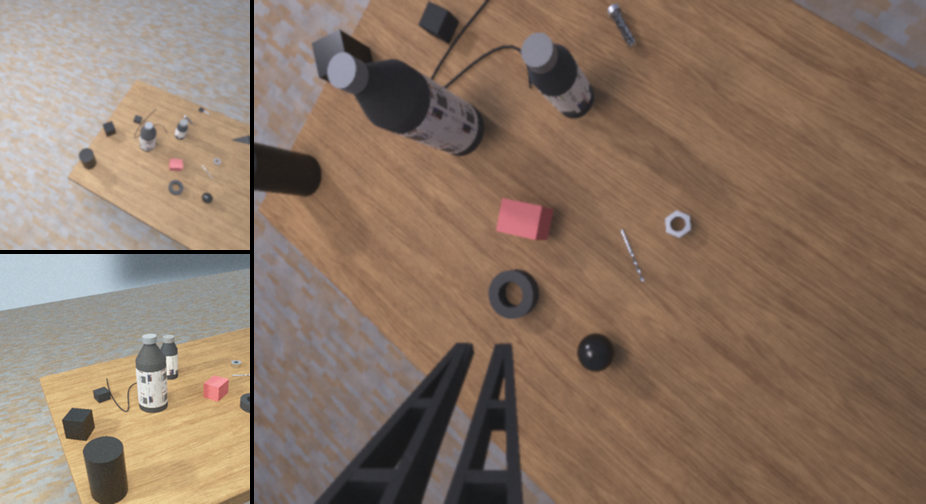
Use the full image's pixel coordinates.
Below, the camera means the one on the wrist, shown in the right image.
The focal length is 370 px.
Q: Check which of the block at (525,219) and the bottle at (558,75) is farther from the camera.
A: The block.
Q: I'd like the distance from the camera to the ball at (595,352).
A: 40.1 centimetres.
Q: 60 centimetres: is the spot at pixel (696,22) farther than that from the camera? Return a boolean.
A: False
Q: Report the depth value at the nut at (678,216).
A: 40.2 centimetres.
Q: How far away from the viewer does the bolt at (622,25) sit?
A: 41.4 centimetres.
